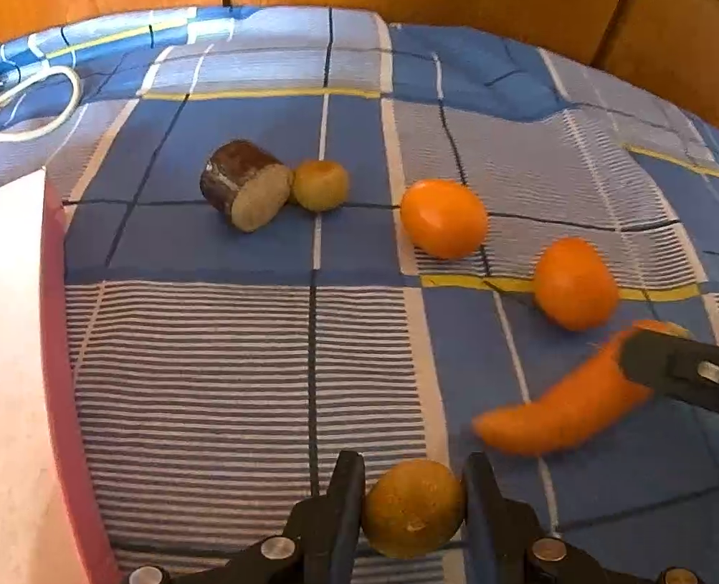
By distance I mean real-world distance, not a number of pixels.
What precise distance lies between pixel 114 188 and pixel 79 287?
65 mm

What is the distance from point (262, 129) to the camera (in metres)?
0.246

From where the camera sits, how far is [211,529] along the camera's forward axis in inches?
4.52

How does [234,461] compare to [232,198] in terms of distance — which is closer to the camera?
[234,461]

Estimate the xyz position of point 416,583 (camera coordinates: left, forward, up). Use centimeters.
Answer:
(-1.5, 11.0, -8.6)

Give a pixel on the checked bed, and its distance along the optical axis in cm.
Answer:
(214,351), 15.5 cm

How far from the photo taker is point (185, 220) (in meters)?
0.196

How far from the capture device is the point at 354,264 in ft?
0.621

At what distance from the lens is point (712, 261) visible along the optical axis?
230 mm

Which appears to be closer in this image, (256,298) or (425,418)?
(425,418)

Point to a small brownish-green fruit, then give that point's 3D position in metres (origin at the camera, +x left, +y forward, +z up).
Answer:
(412, 508), at (-0.012, 0.098, -0.053)

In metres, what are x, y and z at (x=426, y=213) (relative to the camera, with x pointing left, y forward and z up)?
(-0.028, 0.182, 0.033)

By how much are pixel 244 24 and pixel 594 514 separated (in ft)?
1.428

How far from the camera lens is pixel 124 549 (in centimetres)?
10.6

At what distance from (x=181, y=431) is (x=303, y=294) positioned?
2.81 inches

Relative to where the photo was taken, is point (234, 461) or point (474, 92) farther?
point (474, 92)

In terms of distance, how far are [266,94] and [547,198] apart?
0.189 meters

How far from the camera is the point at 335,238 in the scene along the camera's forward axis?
7.80 inches

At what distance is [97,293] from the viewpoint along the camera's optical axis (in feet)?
0.542
